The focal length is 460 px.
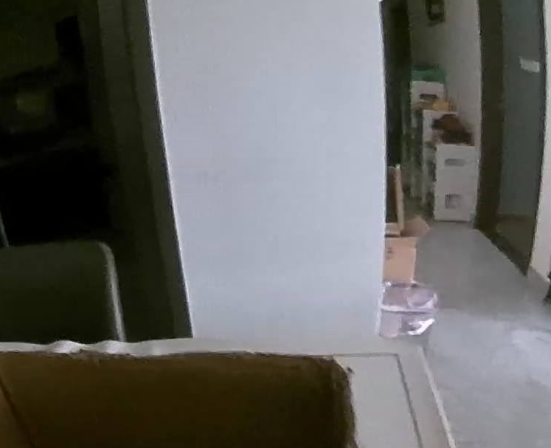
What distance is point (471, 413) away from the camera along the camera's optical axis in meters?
1.35

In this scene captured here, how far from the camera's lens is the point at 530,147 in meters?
2.46

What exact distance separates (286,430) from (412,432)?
0.606ft

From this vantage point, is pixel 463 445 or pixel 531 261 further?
pixel 531 261

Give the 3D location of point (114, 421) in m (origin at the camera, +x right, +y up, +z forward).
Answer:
(-0.102, -0.121, 0.254)

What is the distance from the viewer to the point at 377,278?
4.403 ft

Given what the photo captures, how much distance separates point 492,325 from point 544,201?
2.659 ft

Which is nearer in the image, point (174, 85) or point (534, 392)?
point (174, 85)

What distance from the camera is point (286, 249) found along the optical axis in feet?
4.32

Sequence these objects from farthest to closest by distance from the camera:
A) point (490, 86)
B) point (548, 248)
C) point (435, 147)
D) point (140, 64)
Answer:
point (435, 147) → point (490, 86) → point (548, 248) → point (140, 64)

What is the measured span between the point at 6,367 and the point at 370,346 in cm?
38.9

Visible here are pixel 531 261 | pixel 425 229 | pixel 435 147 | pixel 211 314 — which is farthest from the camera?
pixel 435 147

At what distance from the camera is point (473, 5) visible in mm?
2881

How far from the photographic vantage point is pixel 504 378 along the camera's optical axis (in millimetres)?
1516

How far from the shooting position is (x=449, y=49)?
11.326 feet

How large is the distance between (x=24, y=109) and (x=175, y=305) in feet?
2.84

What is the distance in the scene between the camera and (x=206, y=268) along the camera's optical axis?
1.34m

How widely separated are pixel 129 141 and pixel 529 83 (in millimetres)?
2337

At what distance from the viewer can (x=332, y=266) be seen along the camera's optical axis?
4.369ft

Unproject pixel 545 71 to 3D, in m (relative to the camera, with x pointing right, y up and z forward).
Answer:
(1.407, 0.902, 2.029)

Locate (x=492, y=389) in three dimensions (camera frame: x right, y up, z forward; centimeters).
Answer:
(81.3, -55.6, 146.2)

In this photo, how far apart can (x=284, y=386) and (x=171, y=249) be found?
1.14 metres
